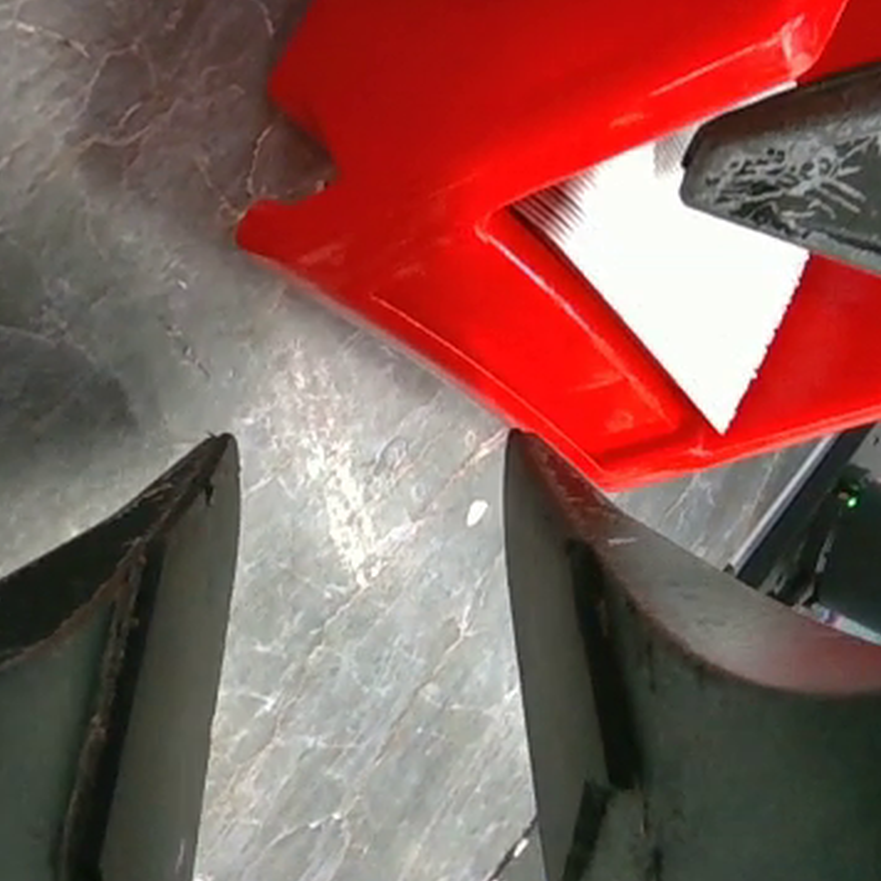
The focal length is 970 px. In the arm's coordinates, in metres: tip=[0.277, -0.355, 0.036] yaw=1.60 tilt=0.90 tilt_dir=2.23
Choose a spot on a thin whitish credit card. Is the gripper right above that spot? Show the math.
Thin whitish credit card: at (699, 285)
Spot straight below the gripper: (256, 405)
Gap right in the picture ≈ 0.050 m
Gap up in the picture ≈ 0.023 m
Picture right, in the arm's axes = (cos(yaw), sin(yaw)) = (cos(1.60), sin(1.60)) = (-0.029, 1.000)
Picture up, in the arm's axes = (-sin(yaw), cos(yaw)) = (-1.000, -0.029)
Move = gap right * picture right + gap up * picture up = 0.050 * (-0.029, 1.000) + 0.023 * (-1.000, -0.029) = (-0.024, 0.049) m
Goal = tip + move = (0.277, -0.355) + (-0.024, 0.049) = (0.253, -0.306) m
Length of the move = sqrt((-0.024)^2 + 0.049^2) = 0.055 m
Lined up (within 0.02 m)? 0.055 >= 0.02, so no
